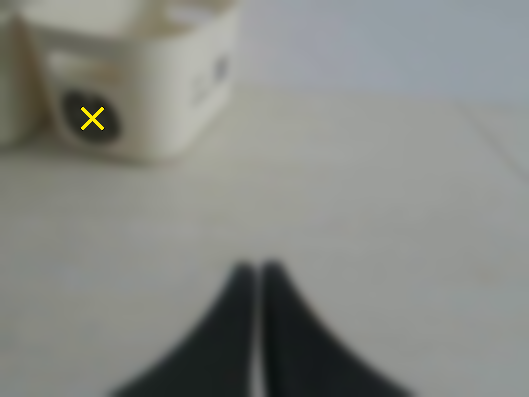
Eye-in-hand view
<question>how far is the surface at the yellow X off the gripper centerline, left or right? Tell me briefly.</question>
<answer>About 17 centimeters left.</answer>
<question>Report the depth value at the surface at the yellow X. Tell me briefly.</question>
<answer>43 centimeters or so.</answer>
